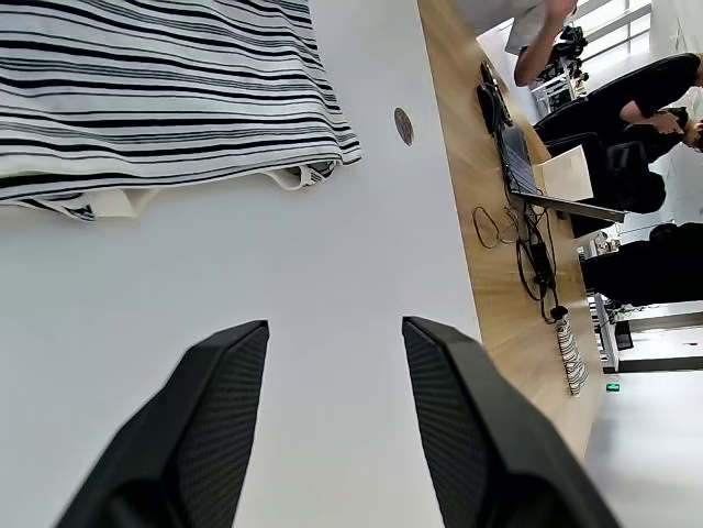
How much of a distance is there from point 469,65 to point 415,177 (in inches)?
17.97

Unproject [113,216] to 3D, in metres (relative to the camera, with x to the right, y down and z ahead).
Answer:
(-0.118, -0.036, 0.169)

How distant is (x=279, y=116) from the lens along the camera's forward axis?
0.251 meters

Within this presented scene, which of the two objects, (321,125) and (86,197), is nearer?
(86,197)

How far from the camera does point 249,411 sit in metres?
0.086

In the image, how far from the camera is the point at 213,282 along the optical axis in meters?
0.198

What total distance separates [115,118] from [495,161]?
2.230 ft

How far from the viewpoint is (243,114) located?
0.229 m

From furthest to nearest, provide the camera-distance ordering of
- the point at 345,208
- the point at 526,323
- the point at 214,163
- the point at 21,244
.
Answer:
1. the point at 526,323
2. the point at 345,208
3. the point at 214,163
4. the point at 21,244

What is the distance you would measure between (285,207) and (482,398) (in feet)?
0.708

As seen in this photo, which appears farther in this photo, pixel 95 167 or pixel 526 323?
pixel 526 323

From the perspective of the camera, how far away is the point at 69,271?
151 millimetres

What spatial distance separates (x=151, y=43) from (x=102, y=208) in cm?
10.6

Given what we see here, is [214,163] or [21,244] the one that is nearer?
[21,244]

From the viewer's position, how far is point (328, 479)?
0.226 metres

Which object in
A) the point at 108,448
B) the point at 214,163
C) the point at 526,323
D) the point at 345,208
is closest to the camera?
the point at 108,448

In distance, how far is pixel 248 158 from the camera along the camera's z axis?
22.4cm

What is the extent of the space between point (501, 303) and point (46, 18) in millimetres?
570

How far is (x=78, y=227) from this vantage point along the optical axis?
0.515ft

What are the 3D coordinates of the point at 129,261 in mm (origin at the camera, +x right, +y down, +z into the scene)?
(-110, -13, 168)

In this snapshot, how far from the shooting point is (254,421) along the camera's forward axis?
0.297 ft

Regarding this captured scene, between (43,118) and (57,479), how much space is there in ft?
0.509

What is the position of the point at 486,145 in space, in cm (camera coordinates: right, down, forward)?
(27.2, -27.8, 65.5)
